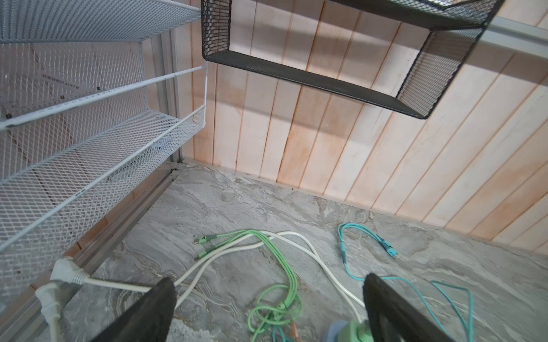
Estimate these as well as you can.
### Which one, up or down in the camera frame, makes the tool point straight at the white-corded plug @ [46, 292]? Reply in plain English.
Go down to aim at the white-corded plug @ [46, 292].

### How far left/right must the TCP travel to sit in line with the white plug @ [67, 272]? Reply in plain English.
About 274 mm to the left.

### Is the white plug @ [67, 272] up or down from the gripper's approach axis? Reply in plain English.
In the gripper's frame, the vertical direction toward the white plug @ [67, 272] is down.

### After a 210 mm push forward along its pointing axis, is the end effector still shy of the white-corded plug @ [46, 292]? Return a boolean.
false

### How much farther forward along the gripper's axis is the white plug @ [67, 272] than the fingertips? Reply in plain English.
121 mm in the pointing direction.

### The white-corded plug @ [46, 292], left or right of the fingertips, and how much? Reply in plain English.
275 mm to the left to line up with the white-corded plug @ [46, 292].

